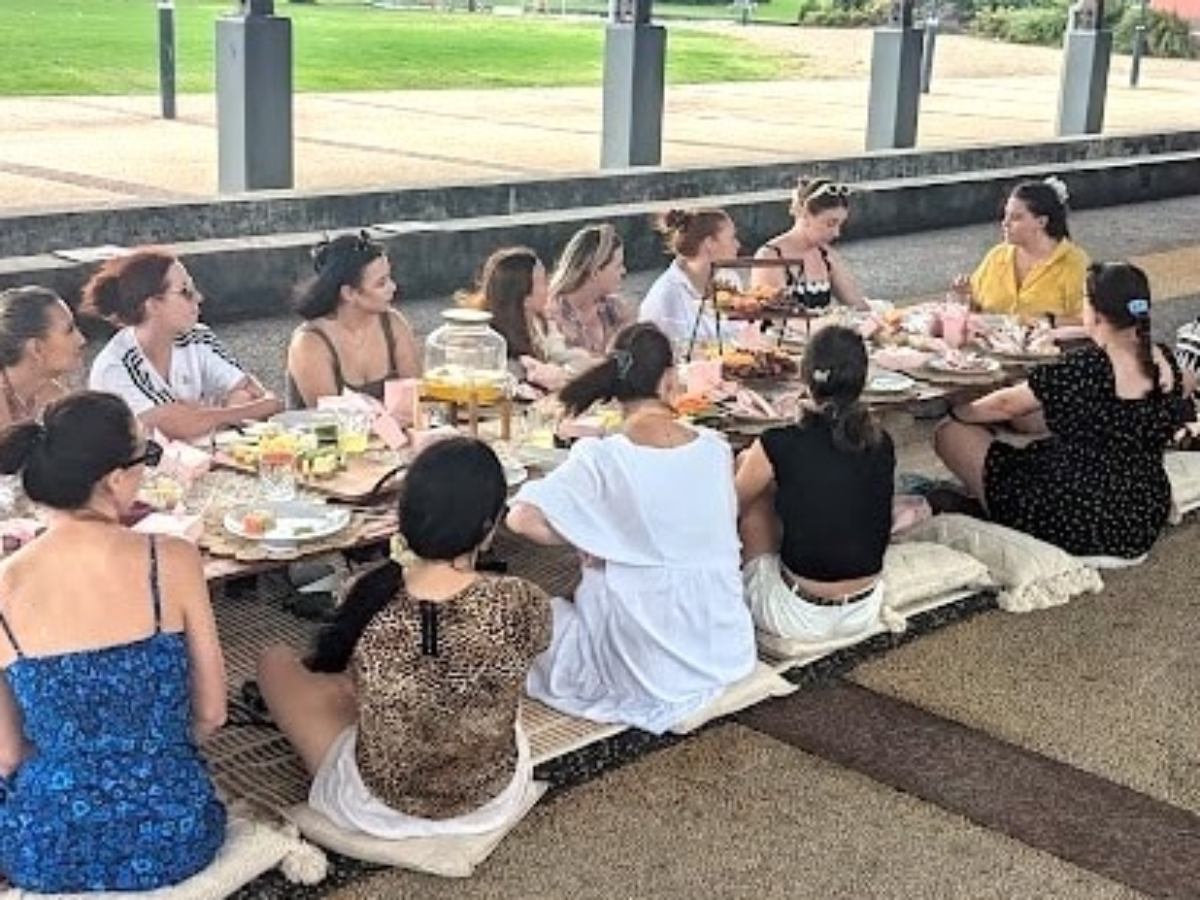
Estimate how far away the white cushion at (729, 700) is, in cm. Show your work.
Endpoints: (671, 731), (793, 684)
Real size ~ 35.5 cm
Size in the image = sqrt((793 - 671)**2 + (731 - 684)**2) = 131 px
Focal length ~ 1690 px
Depth = focal length * real size / size in the image = 1690 * 35.5 / 131 = 458.0 cm
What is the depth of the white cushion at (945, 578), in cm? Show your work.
Endpoints: (883, 578), (992, 578)
Real size ~ 35.0 cm
Size in the image = 992 - 883 = 109 px
Depth = focal length * real size / size in the image = 1690 * 35.0 / 109 = 542.7 cm
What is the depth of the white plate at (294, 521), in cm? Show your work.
Endpoints: (219, 523), (352, 523)
Real size ~ 31.6 cm
Size in the image = 352 - 219 = 133 px
Depth = focal length * real size / size in the image = 1690 * 31.6 / 133 = 401.5 cm
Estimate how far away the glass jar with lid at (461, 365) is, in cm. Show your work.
Endpoints: (478, 309), (478, 436)
Real size ~ 37.5 cm
Size in the image = 436 - 309 = 127 px
Depth = focal length * real size / size in the image = 1690 * 37.5 / 127 = 499.0 cm
